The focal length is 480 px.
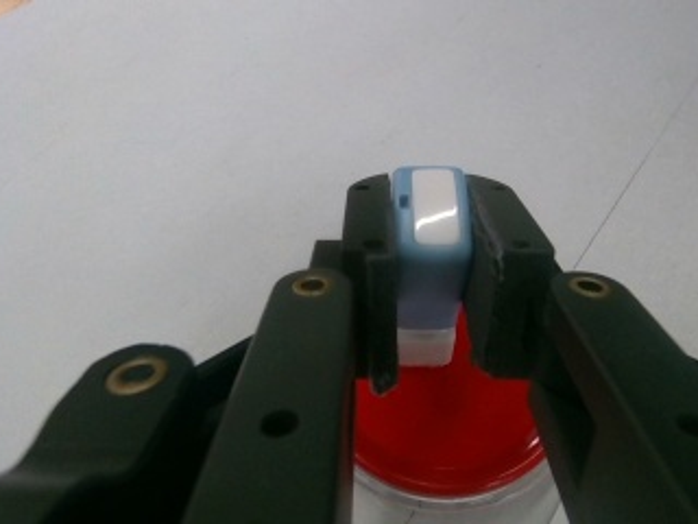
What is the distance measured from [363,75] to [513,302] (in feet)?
0.521

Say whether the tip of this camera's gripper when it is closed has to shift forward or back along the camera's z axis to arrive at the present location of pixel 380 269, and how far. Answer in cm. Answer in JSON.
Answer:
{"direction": "back", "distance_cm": 2.5}

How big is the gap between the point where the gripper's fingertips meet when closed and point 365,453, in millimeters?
53

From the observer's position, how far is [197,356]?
0.148 m

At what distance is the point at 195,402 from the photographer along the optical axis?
0.214 feet

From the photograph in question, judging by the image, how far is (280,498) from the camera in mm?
45

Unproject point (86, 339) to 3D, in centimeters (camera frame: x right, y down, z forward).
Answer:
(-8.2, 2.4, 15.5)

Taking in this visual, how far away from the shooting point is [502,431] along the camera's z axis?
0.116 m

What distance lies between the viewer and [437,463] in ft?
0.370

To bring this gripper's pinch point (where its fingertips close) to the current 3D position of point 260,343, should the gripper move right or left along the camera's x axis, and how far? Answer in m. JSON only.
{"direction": "left", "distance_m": 0.027}

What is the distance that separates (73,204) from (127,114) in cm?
4.8

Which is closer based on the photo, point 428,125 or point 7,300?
point 7,300

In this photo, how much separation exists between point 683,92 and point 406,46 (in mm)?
123

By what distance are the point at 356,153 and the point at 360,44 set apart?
0.228 ft

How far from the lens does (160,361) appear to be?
0.066 metres

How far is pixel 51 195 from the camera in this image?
0.618 ft

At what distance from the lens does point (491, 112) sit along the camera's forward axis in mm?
193

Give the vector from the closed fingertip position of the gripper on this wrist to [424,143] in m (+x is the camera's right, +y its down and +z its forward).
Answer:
(0.015, -0.043, 0.080)

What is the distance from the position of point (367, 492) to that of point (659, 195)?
0.144 meters

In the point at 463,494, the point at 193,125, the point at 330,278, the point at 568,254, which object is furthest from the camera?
the point at 193,125

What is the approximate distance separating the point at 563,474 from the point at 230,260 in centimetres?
12.5

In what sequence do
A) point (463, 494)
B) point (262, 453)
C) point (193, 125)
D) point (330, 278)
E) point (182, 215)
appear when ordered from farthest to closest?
1. point (193, 125)
2. point (182, 215)
3. point (463, 494)
4. point (330, 278)
5. point (262, 453)

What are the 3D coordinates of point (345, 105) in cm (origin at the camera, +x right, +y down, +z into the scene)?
(-0.1, -6.6, 20.1)

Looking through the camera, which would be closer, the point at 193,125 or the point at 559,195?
the point at 559,195

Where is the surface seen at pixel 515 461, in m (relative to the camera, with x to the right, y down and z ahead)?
(0.040, 0.048, 0.110)

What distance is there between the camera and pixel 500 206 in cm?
9.4

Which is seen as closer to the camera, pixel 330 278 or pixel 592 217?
pixel 330 278
